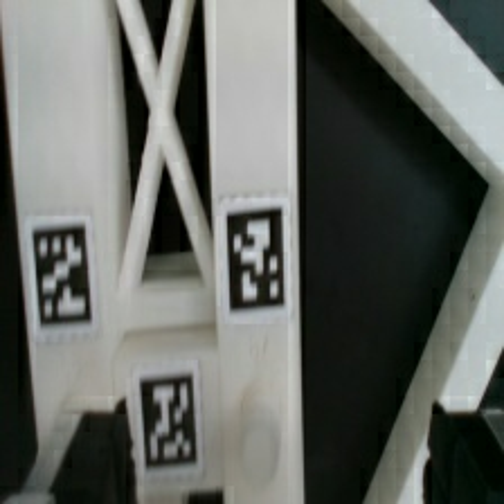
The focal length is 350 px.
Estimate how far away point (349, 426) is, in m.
0.237
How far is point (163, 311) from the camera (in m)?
0.141
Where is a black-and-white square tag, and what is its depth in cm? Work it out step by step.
Pixel: (59, 253)
Edge pixels: (29, 279), (94, 275)
Span in pixels = sqrt((94 - 29)**2 + (279 - 275)**2) = 65 px
True span ~ 2.4 cm
Distance from the camera = focal length * true span / span in pixels = 350 * 2.4 / 65 = 12.9 cm
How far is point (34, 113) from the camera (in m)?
0.128
